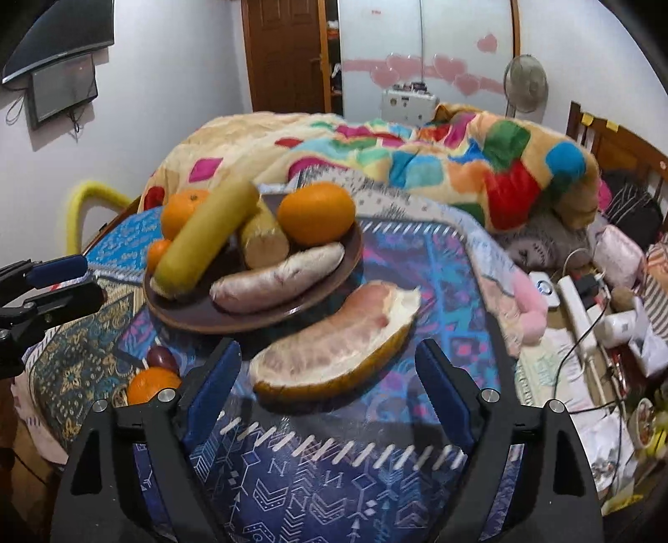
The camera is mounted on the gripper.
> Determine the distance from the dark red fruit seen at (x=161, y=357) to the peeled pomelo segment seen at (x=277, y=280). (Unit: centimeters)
9.0
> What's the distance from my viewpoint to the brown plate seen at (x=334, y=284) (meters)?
0.163
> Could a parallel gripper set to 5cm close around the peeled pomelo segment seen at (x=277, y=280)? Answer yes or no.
Yes
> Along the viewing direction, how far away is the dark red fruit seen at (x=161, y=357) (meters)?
0.131
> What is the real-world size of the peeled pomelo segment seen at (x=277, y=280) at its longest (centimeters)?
9.0
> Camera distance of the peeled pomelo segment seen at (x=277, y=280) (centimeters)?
15.3
